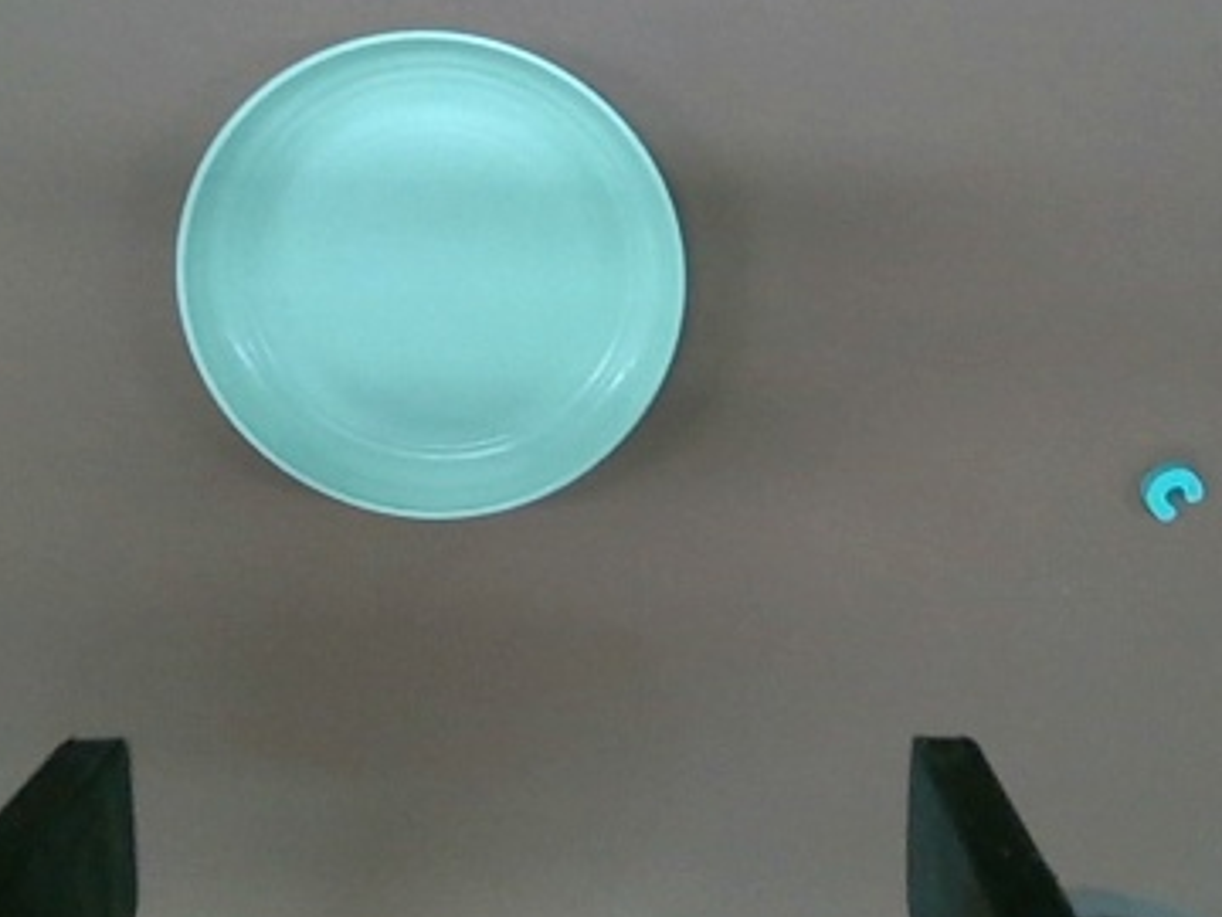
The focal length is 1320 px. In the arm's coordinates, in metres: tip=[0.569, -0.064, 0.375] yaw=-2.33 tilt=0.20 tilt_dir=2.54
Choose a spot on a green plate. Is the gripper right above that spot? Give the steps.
Green plate: at (429, 246)
Spot straight below the gripper: (550, 164)
Gap right in the picture ≈ -0.050 m
Gap up in the picture ≈ -0.032 m
Picture right, in the arm's axes = (cos(yaw), sin(yaw)) = (cos(-2.33), sin(-2.33)) = (-0.688, -0.725)
Picture up, in the arm's axes = (-sin(yaw), cos(yaw)) = (0.725, -0.688)
Move = gap right * picture right + gap up * picture up = -0.050 * (-0.688, -0.725) + (-0.032) * (0.725, -0.688) = (0.011, 0.058) m
New position = tip + move = (0.569, -0.064) + (0.011, 0.058) = (0.580, -0.006) m
Length of the move = sqrt(0.011^2 + 0.058^2) = 0.059 m
Lined up (within 0.02 m)? 0.059 >= 0.02, so no
